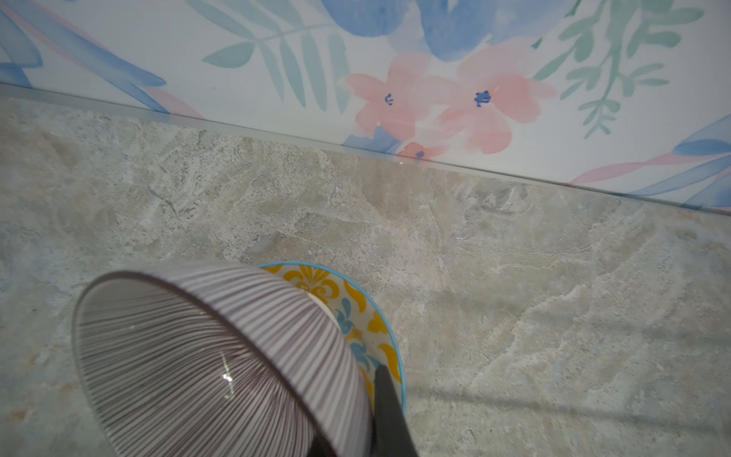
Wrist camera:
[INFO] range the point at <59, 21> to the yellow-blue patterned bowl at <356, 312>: 25.8 centimetres
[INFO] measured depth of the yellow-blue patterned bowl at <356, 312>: 14.1 centimetres
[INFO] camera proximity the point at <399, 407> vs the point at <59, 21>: The point at <399, 407>
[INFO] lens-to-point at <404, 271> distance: 20.2 centimetres
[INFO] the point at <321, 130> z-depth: 22.4 centimetres
